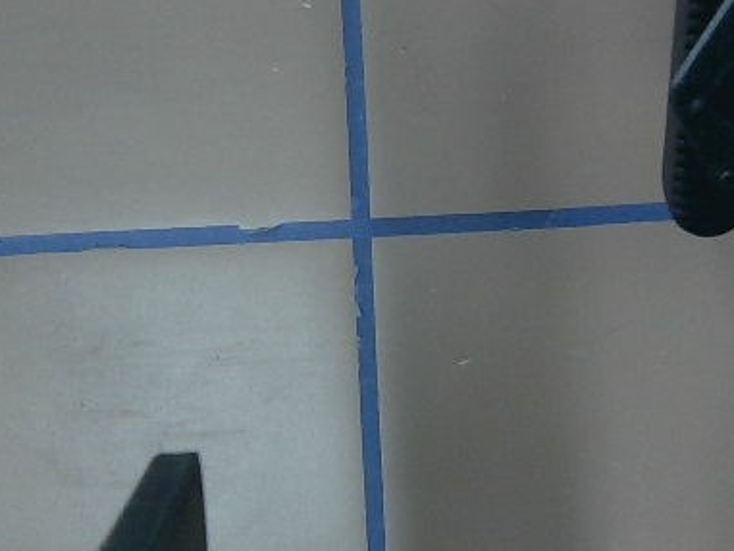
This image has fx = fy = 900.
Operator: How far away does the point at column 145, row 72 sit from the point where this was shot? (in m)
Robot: 0.466 meters.
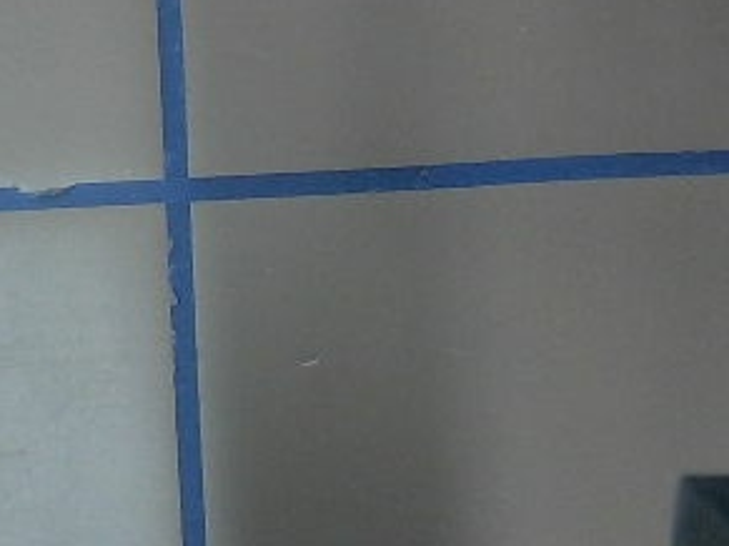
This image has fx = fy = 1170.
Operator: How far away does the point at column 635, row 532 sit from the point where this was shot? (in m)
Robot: 0.507 meters.
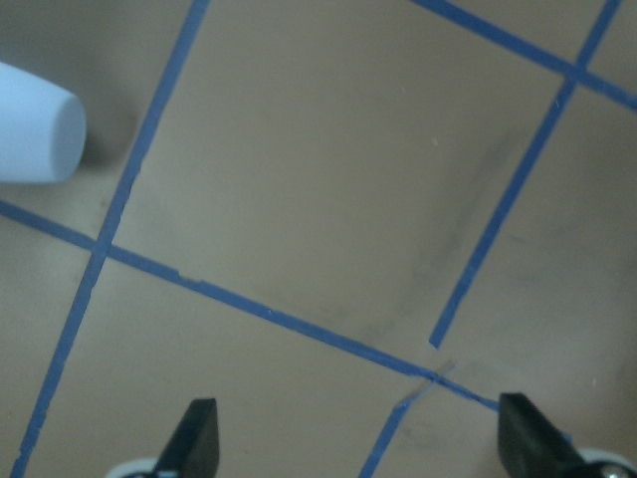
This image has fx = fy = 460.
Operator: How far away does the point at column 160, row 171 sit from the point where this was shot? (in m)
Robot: 0.310 meters.
